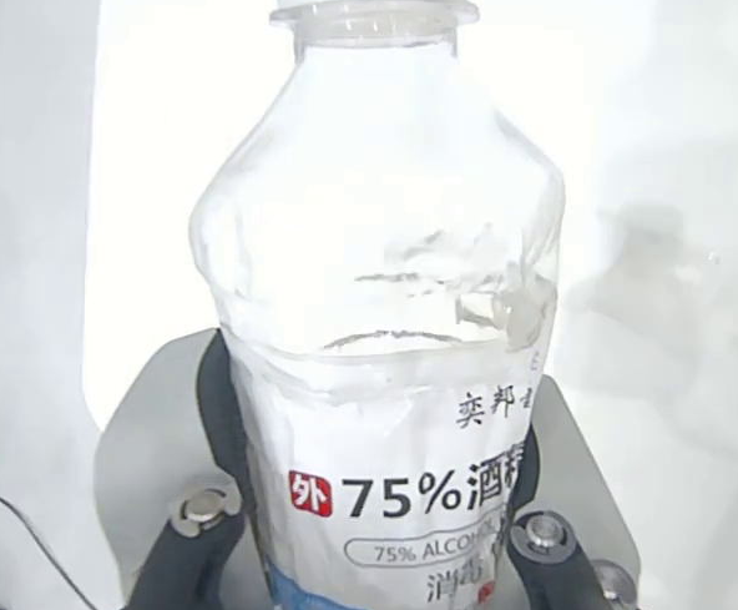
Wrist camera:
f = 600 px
Operator: the depth at the spot at column 318, row 119? [cm]
Robot: 9.0 cm
Operator: Please compare the spot at column 706, row 584 and the spot at column 382, row 76 and say which is nearer to the camera.
Robot: the spot at column 382, row 76
Operator: At what distance from the camera does the spot at column 552, row 494 appear? [cm]
Robot: 9.9 cm
Operator: How far away does the spot at column 640, row 235 sit from the point where this was shot? [cm]
Robot: 28.9 cm
Operator: Please verify whether the lens is less than 50 cm from the spot at column 71, row 20.
Robot: no
Operator: How far is the spot at column 217, row 568 from where the picture was taken? [cm]
Robot: 8.4 cm
Operator: I'm wondering how far the spot at column 640, row 235 is from the spot at column 382, row 76. [cm]
Robot: 23.7 cm
